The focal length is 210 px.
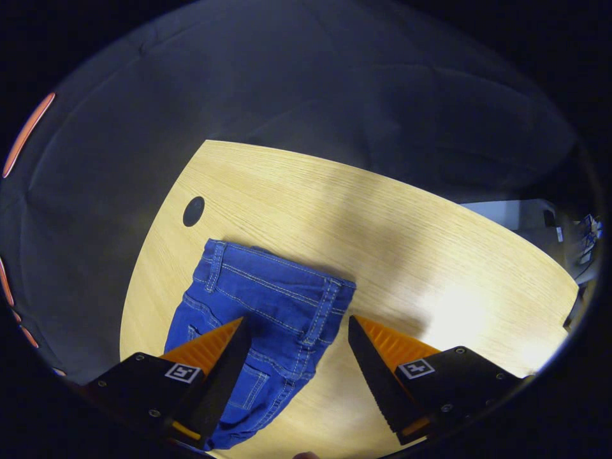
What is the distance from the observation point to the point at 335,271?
18.7cm

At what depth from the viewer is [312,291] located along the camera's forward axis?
15.5 cm

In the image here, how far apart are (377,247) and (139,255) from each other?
502 millimetres

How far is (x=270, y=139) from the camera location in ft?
1.513

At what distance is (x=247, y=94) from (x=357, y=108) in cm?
28.1

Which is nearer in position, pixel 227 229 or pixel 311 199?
pixel 311 199

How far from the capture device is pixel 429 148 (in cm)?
54.8

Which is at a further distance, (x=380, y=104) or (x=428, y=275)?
(x=380, y=104)

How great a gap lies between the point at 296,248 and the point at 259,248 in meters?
0.045

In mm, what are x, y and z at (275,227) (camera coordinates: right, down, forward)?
(-35, -3, 232)

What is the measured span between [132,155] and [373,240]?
0.432m

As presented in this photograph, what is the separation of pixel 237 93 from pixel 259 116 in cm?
8.6

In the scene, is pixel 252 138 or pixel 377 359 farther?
pixel 252 138

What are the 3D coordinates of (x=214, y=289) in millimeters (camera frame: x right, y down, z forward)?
(-98, 72, 196)

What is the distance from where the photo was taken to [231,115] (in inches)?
14.63

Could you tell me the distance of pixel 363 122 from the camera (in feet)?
1.583

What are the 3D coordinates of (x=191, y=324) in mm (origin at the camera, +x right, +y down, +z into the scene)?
(-133, 127, 189)

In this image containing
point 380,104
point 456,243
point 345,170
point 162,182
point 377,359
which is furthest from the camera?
point 380,104

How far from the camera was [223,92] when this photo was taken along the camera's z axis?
1.044ft

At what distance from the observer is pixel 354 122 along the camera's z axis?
479 mm

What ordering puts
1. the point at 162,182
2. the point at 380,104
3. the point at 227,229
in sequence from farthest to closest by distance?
1. the point at 380,104
2. the point at 162,182
3. the point at 227,229

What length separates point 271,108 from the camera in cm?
39.2

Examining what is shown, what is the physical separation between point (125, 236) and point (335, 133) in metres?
0.598
